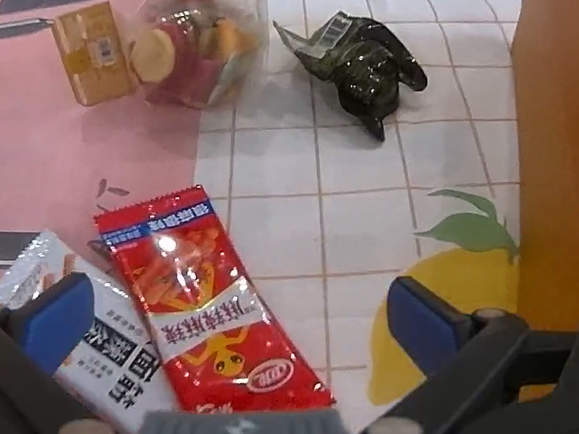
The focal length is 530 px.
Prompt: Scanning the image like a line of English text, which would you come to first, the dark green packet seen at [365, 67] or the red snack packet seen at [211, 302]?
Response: the red snack packet

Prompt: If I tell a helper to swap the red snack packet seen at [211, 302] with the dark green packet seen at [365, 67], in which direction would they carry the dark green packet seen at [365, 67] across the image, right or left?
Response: left

